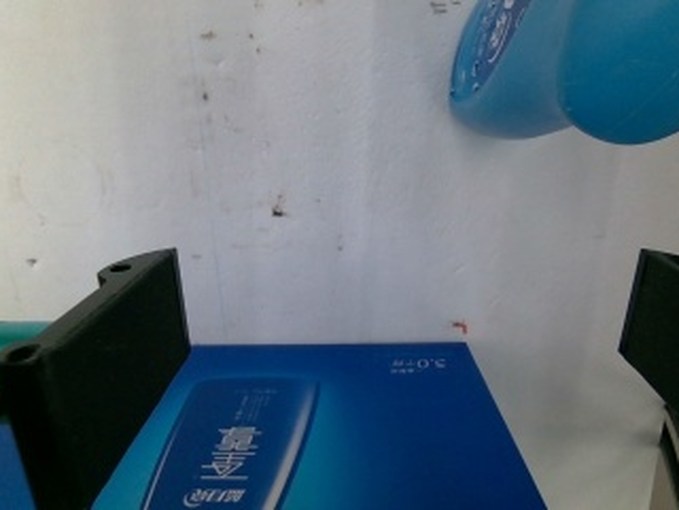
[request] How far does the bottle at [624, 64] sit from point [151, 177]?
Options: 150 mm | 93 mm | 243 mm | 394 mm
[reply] 243 mm
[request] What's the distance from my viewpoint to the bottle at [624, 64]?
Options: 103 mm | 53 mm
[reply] 103 mm
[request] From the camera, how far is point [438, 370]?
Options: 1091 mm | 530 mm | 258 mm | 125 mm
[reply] 258 mm
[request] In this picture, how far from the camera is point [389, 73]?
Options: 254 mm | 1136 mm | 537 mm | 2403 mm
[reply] 254 mm
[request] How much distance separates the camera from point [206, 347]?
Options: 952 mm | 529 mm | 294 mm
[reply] 294 mm
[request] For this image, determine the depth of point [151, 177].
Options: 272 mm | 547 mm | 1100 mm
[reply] 272 mm
